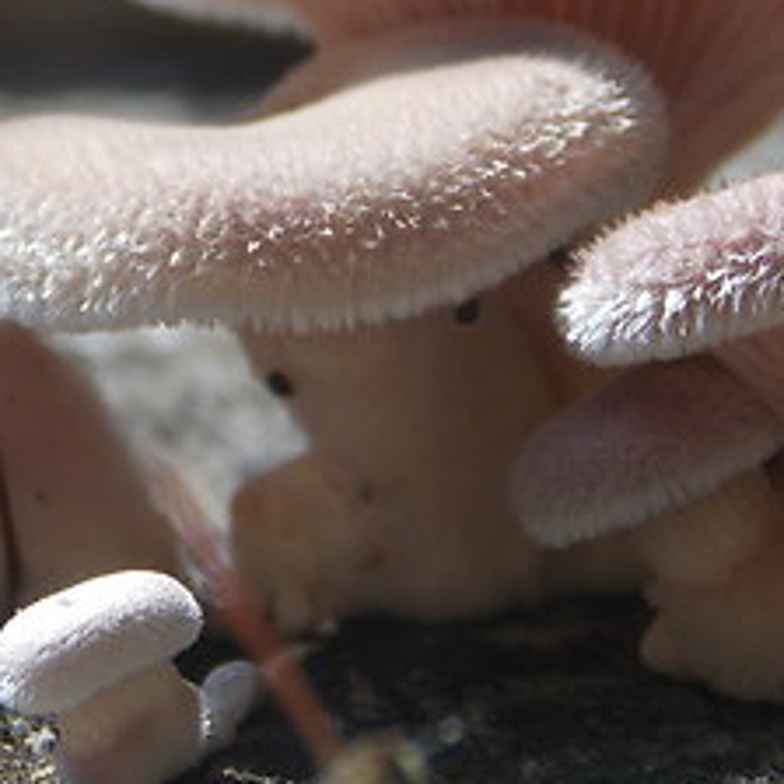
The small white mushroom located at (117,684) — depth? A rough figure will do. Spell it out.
Eighty-nine millimetres.
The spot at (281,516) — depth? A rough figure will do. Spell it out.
One hundred millimetres.
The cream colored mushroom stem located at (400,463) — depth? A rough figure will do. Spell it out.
Ninety-nine millimetres.
